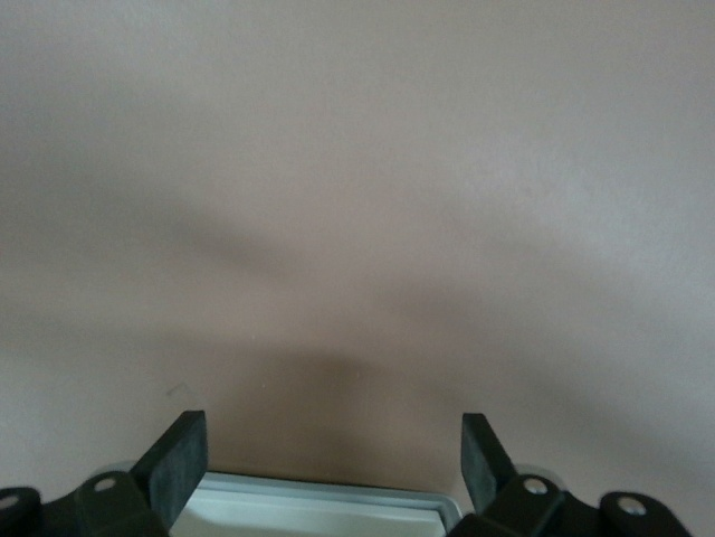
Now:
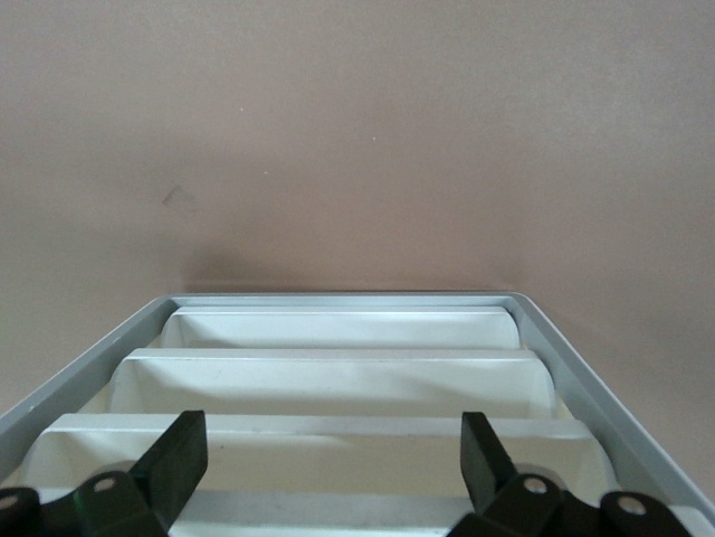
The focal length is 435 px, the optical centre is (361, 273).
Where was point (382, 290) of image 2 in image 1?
[343, 482]
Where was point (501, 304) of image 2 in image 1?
[436, 509]
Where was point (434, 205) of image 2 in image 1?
[396, 428]
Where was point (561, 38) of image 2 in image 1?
[507, 334]
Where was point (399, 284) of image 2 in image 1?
[358, 480]
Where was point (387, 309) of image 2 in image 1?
[346, 505]
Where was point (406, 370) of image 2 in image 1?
out of view
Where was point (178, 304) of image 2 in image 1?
hidden
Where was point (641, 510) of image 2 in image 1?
on the gripper
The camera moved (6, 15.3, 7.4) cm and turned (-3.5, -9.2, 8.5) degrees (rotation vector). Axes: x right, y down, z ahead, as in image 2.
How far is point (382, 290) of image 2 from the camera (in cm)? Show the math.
Same point in image 1: (343, 482)
Lens distortion: small
Corrected for the turn = (343, 482) rotated by (3.5, 9.2, -8.5) degrees = (441, 448)
Shift in y = 448 - 290 = 158 px
Pixels from centre = 448 - 273 = 175 px
Depth = (focal length * move down - pixels from centre * move ahead) / shift = (435 * 15.3 - 175 * 7.4) / 158 = (6655.5 - 1295) / 158 = 5360.5 / 158 = 33.9 cm
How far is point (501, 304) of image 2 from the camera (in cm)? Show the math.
Same point in image 1: (436, 509)
Lens distortion: small
Corrected for the turn = (436, 509) rotated by (3.5, 9.2, -8.5) degrees = (540, 467)
Shift in y = 467 - 304 = 163 px
Pixels from centre = 467 - 273 = 194 px
Depth = (focal length * move down - pixels from centre * move ahead) / shift = (435 * 15.3 - 194 * 7.4) / 163 = (6655.5 - 1435.6) / 163 = 5219.9 / 163 = 32.0 cm
